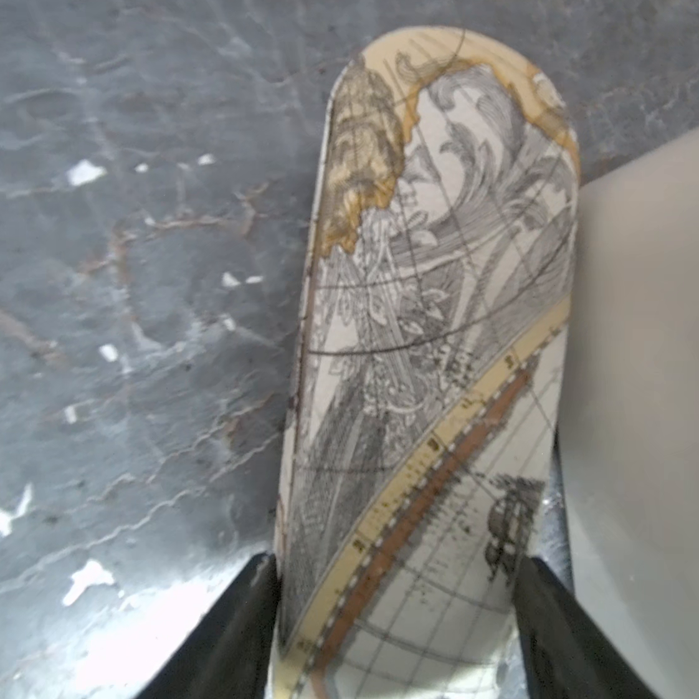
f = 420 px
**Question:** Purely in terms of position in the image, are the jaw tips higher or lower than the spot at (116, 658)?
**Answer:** Higher.

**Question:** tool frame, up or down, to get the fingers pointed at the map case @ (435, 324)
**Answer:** Up.

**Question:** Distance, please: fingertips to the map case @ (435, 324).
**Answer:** About 55 mm.

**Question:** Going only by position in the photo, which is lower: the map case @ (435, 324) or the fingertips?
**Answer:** The fingertips.

